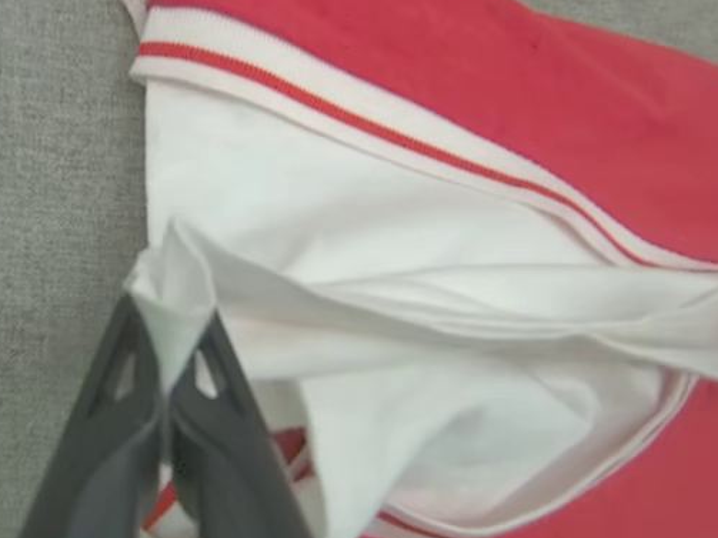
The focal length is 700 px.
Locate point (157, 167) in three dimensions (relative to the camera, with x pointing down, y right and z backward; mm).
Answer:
(-23, -44, -153)

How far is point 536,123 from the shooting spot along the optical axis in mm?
211

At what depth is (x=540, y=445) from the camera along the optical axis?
0.18 m

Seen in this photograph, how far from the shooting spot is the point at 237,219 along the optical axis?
0.512 feet

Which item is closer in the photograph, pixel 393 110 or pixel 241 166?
pixel 241 166

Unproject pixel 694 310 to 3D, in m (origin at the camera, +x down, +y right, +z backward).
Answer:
(0.010, 0.081, -0.207)

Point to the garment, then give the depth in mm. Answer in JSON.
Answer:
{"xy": [513, 116], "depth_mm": 207}

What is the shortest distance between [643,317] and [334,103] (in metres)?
0.09

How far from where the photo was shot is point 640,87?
0.768 feet

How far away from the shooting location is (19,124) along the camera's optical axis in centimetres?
14.2

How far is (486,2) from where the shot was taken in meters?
0.21

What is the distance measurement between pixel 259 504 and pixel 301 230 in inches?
3.82

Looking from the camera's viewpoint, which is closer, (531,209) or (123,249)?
(123,249)

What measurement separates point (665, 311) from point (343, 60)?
0.10m

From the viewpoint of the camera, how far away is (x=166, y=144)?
0.15 m

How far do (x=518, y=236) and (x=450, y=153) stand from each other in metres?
0.03

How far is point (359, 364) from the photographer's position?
0.510 ft
